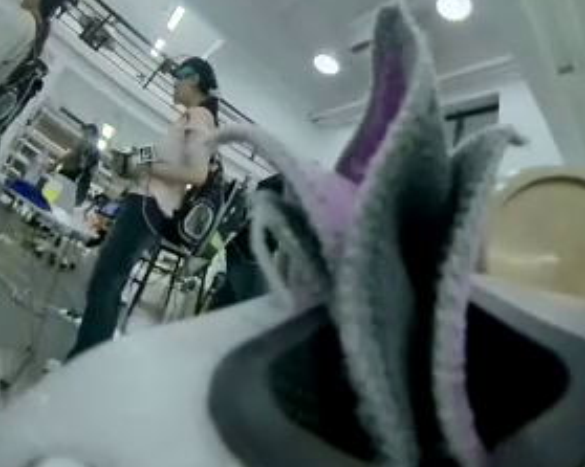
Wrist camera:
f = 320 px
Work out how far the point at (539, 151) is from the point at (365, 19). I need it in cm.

388.4 cm.

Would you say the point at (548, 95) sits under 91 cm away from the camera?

No.

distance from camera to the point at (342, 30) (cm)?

547.8 cm.

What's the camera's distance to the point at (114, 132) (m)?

5.481 m.

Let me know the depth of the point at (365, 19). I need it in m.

4.747 m.

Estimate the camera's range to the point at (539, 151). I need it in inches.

128.2 in.

